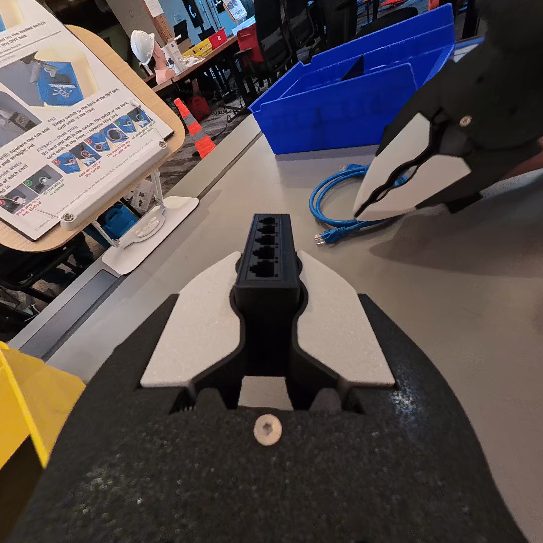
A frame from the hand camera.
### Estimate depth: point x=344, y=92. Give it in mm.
330 millimetres.

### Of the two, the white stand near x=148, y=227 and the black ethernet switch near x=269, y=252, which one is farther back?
The white stand.

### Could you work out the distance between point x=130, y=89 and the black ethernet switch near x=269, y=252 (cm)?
49.0 centimetres.

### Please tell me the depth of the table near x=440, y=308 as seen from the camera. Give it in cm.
19.2 centimetres.

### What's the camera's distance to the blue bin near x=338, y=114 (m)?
0.365 metres.

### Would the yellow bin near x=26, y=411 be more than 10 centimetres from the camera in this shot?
Yes.

